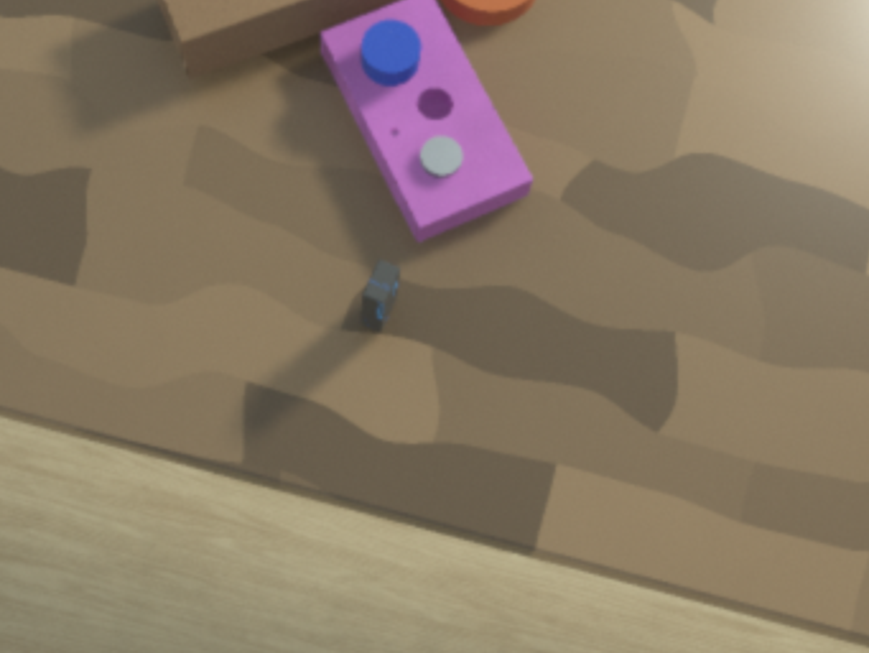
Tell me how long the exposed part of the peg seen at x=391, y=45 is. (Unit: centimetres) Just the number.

1.9

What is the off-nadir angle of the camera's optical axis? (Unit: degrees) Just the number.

17

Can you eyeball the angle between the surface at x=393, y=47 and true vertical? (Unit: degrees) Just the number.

90

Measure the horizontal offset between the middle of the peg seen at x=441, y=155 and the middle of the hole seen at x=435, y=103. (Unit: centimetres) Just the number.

3.7

